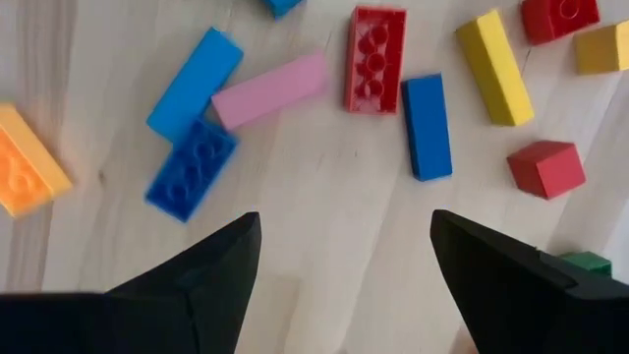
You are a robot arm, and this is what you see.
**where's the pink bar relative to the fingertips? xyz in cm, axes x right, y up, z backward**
(-2.1, 7.9, -9.7)

